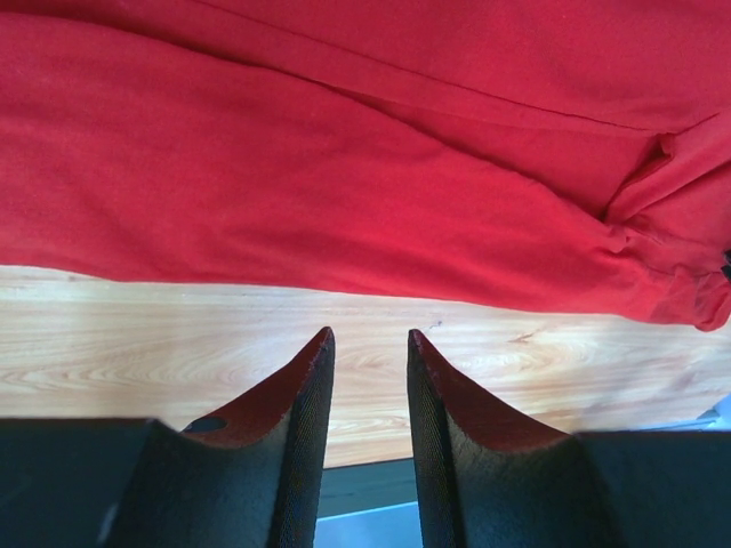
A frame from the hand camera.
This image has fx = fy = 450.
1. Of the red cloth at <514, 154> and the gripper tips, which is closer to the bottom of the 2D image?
the gripper tips
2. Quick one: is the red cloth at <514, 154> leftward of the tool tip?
no
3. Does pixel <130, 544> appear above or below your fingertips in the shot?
below
